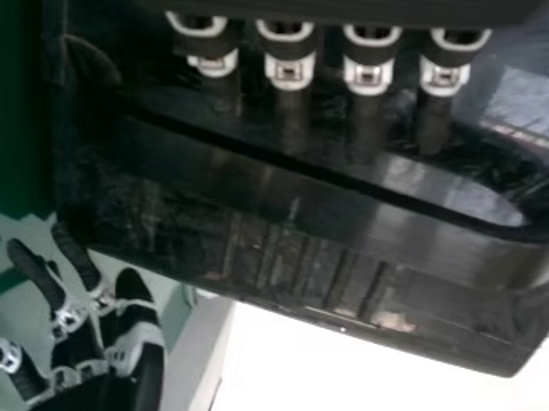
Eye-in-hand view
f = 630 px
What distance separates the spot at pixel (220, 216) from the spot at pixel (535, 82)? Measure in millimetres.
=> The distance is about 136 mm.
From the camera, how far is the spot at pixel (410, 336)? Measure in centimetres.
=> It's 28.0 cm away.
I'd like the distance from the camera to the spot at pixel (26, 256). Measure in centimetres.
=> Roughly 28.5 cm.
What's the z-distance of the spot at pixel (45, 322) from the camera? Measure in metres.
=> 0.345 m.
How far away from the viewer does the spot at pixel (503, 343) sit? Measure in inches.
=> Roughly 10.5 in from the viewpoint.
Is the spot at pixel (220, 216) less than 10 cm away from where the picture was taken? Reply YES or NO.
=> NO.
